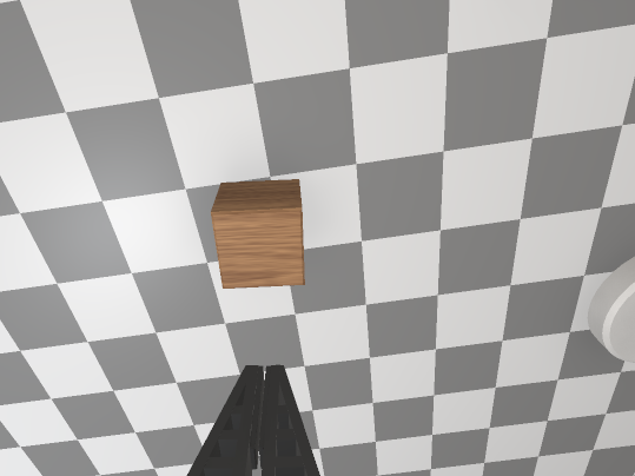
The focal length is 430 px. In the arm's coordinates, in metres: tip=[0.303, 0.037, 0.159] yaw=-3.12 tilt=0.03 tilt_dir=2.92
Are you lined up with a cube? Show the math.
Cube: pixel (259, 233)
Spot straight below the gripper: (274, 179)
Offset right in the picture ≈ -0.007 m
Offset up in the picture ≈ -0.013 m
Picture right, in the arm's axes = (cos(yaw), sin(yaw)) = (cos(-3.12), sin(-3.12)) = (-1.000, -0.022)
Picture up, in the arm's axes = (-sin(yaw), cos(yaw)) = (0.022, -1.000)
Move = offset right · picture right + offset up · picture up = -0.007 · (-1.000, -0.022) + (-0.013) · (0.022, -1.000) = (0.007, 0.013) m
New position = tip + move = (0.303, 0.037) + (0.007, 0.013) = (0.310, 0.050) m
Distance to move = √(0.007² + 0.013²) = 0.015 m
Lined up (within 0.02 m)? 0.015 < 0.02, so yes
